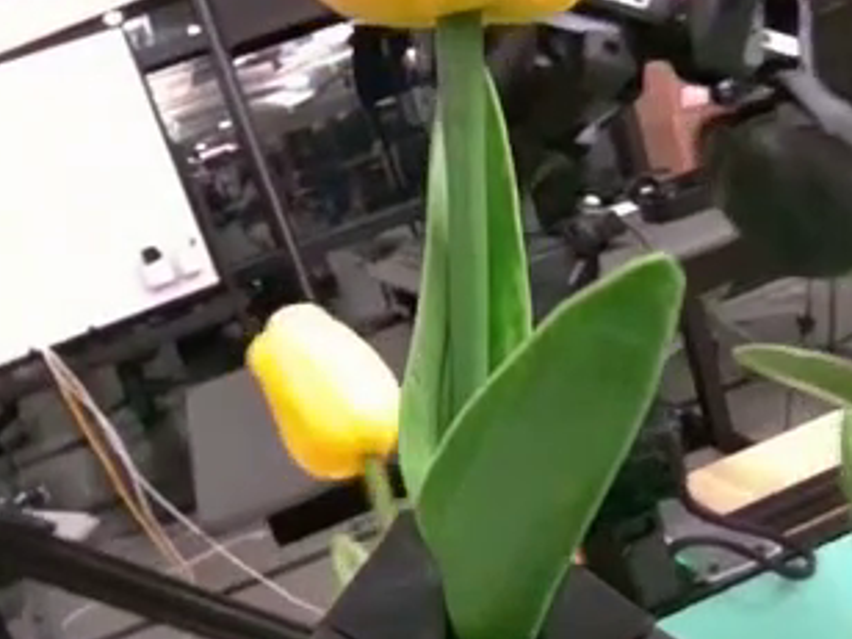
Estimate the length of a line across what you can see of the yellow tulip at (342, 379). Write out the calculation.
Physical size: about 3.0 cm
Endpoints: (276, 413), (382, 360)
Size in the image = sqrt((382 - 276)^2 + (413 - 360)^2) = 119 px
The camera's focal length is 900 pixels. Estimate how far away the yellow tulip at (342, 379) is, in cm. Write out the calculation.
Depth = focal length * physical size / size in the image = 900 * 3.0 / 119 = 22.7 cm
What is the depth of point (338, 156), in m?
3.27
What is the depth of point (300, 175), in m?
3.26
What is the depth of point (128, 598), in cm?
47.3
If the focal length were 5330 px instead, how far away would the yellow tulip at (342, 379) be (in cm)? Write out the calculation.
Depth = focal length * physical size / size in the image = 5330 * 3.0 / 119 = 134.4 cm
